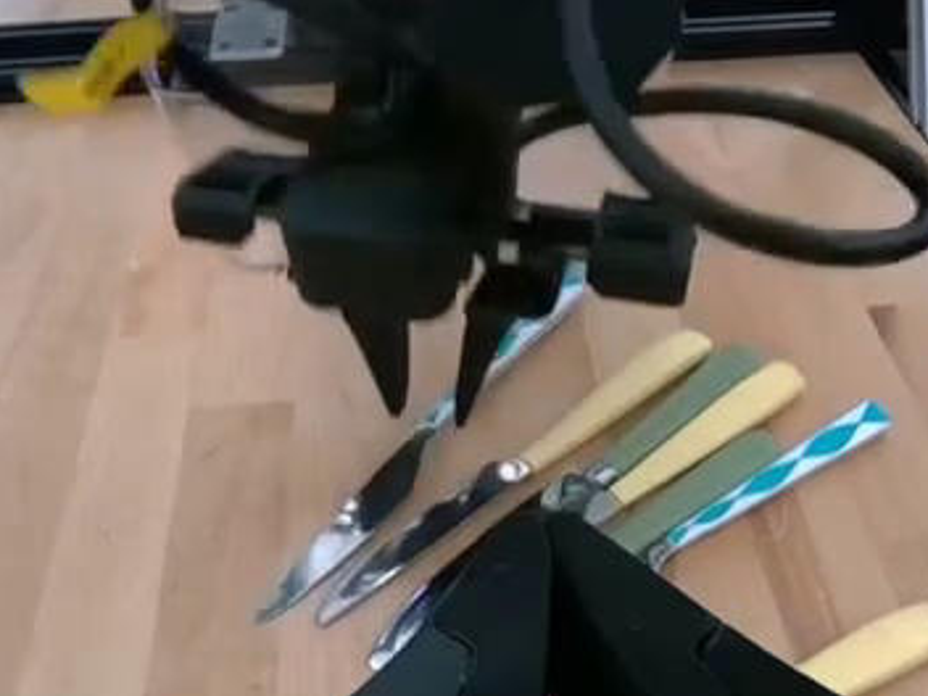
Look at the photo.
Give the distance from the end effector fingertips to the shiny blade located at <499, 475>. In cm, please. Just the number. Answer: 25.5
The pale green handle located at <752, 452> sideways from the fingers: how far? In cm, please. Answer: right: 11.1
Which way should I jog the tool to line it up with the teal-and-white striped handle located at <863, 423>, left or right? Answer: right
